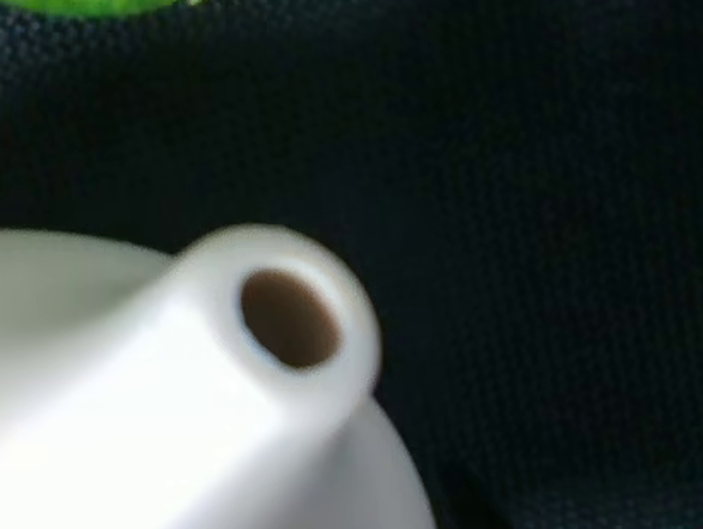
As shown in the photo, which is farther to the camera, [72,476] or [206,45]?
[206,45]

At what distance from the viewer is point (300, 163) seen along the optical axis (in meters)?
0.123

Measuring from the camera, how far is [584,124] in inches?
4.83

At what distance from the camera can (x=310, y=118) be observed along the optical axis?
4.79 inches

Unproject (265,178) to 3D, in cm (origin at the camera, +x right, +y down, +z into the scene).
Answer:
(-1.0, -1.0, 12.3)

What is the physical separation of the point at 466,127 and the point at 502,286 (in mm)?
20

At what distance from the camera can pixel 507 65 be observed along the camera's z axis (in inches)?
4.76

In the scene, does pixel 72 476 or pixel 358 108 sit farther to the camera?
pixel 358 108

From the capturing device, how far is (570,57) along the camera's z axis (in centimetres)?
12.1

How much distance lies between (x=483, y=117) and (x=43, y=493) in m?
0.073

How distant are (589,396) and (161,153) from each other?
0.061m

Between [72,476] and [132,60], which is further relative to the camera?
[132,60]

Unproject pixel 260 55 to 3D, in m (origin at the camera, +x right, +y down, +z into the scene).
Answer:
(-0.010, -0.024, 0.120)

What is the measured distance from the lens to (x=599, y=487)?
0.135 metres

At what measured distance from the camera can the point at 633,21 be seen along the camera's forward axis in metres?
0.120

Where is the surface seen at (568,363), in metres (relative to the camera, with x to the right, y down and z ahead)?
(0.027, 0.012, 0.130)

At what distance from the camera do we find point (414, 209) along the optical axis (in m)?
0.125

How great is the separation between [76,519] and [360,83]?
6.8cm

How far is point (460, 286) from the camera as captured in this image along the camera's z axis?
127 millimetres

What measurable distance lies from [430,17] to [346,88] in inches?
0.48
